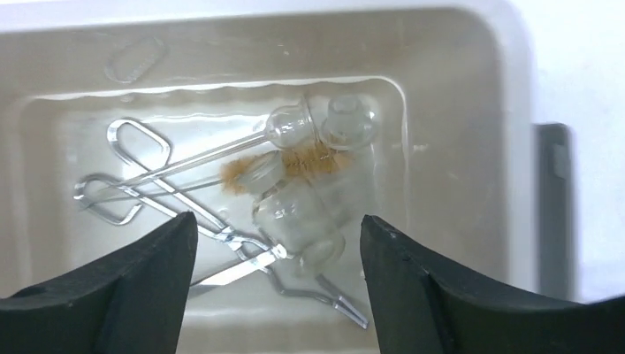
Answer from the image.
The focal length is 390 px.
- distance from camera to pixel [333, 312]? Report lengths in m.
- Somewhere near 0.299 metres.
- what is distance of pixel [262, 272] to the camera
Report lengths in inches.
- 11.5 inches or so.
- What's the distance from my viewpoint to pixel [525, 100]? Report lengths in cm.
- 14.8 centimetres or so.
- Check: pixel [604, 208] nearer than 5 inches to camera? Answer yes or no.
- no
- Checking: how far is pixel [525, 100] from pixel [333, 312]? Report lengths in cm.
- Estimated: 21.1 centimetres.
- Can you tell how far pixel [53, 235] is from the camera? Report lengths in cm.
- The camera is 26.6 centimetres from pixel [53, 235].
